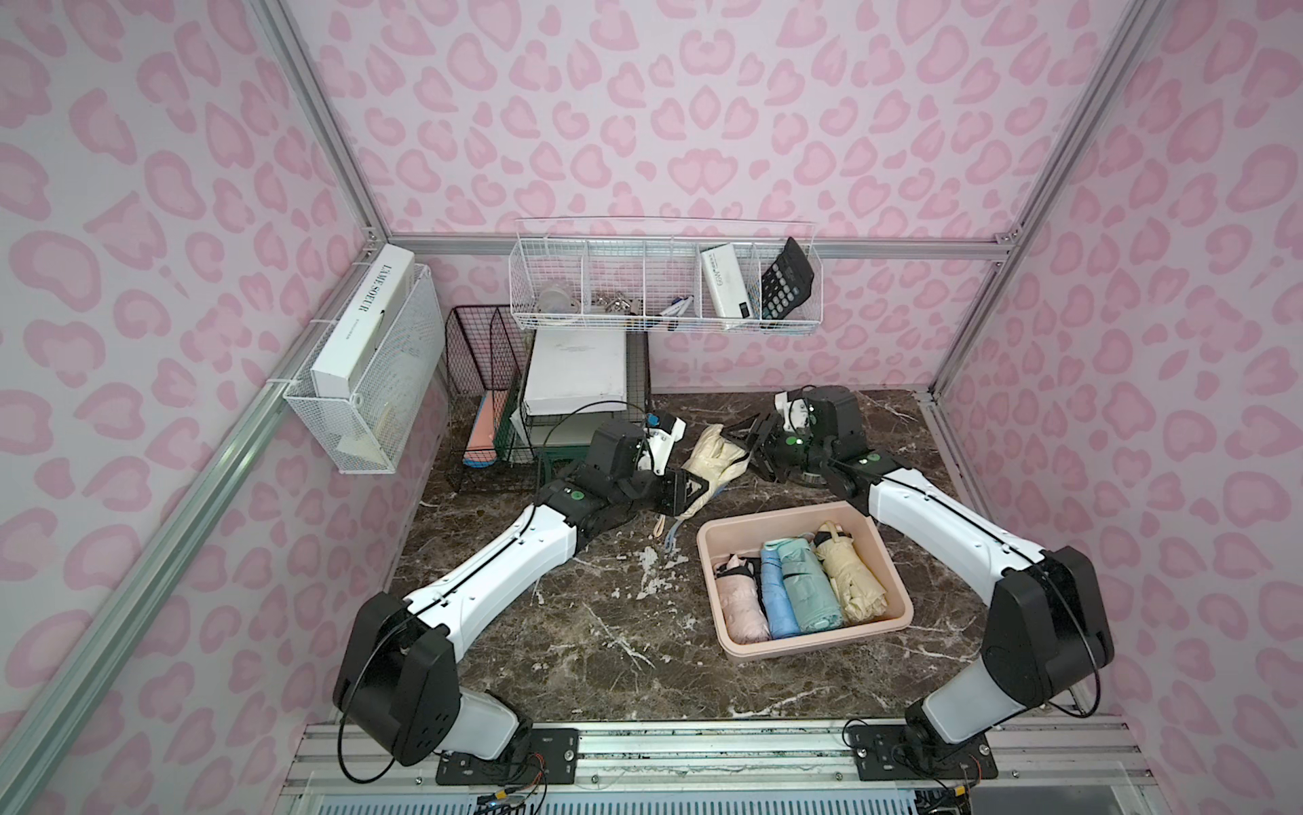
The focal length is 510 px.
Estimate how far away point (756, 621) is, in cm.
81.0
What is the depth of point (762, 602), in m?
0.844
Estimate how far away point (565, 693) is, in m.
0.810
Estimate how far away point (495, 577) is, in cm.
49.0
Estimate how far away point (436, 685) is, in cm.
42.0
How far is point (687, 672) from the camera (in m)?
0.829
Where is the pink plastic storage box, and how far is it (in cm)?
(791, 577), 82.1 cm
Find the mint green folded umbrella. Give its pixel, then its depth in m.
(814, 604), 0.768 m
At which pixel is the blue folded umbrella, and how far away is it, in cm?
(782, 623), 79.3 cm
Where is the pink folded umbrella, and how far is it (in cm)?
(746, 610), 81.6 cm
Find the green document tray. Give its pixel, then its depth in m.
(574, 433), 0.626 m
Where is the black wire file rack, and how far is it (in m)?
(503, 428), 1.076 m
